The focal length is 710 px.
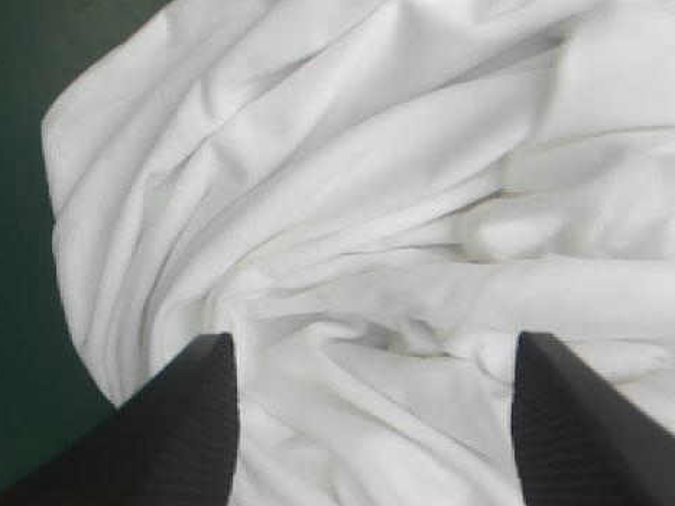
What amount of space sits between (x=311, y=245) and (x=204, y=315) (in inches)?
1.60

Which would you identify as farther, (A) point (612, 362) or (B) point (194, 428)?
(A) point (612, 362)

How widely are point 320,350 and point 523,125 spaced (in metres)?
0.098

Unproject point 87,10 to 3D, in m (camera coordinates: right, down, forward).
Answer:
(-0.086, -0.084, 0.245)

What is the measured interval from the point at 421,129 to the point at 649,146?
0.228 ft

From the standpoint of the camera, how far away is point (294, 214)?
22.7cm

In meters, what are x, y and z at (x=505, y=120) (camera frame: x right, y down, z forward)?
(0.052, -0.041, 0.217)

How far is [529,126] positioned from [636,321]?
7.0 cm

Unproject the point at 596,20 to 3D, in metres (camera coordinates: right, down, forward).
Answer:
(0.076, -0.068, 0.205)

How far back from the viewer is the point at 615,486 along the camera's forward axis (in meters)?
0.079

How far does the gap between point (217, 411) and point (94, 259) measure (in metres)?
0.142

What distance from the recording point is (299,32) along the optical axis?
0.215m

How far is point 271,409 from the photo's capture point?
0.250m

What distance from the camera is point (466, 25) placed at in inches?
8.33

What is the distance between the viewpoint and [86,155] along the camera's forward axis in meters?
0.243

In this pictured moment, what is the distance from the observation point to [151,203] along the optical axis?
23.6cm

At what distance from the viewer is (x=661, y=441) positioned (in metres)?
0.085

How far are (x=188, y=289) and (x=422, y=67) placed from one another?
0.336ft

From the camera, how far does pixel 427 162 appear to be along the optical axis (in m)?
0.222

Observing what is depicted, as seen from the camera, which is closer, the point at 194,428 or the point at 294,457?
the point at 194,428
